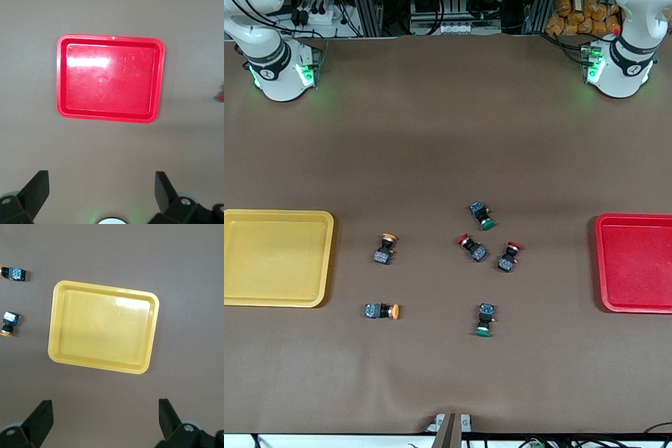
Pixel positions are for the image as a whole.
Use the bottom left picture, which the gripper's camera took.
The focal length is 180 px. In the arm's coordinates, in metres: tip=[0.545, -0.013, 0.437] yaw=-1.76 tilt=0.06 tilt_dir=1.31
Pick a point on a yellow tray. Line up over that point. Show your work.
Yellow tray: at (103, 326)
Where the gripper would land: (120, 339)
Gap right in the picture ≈ -0.055 m
Gap up in the picture ≈ 0.043 m
Picture right, in the arm's axes = (cos(yaw), sin(yaw)) = (cos(-1.76), sin(-1.76)) = (-0.188, -0.982)
Picture up, in the arm's axes = (-sin(yaw), cos(yaw)) = (0.982, -0.188)
Move = gap right × picture right + gap up × picture up = -0.055 × (-0.188, -0.982) + 0.043 × (0.982, -0.188) = (0.053, 0.046) m
Target = tip + move = (0.545, -0.013) + (0.053, 0.046) = (0.598, 0.033) m
Distance to move = √(0.053² + 0.046²) = 0.070 m
Lined up before moving (within 0.02 m)? 0.070 ≥ 0.02, so no
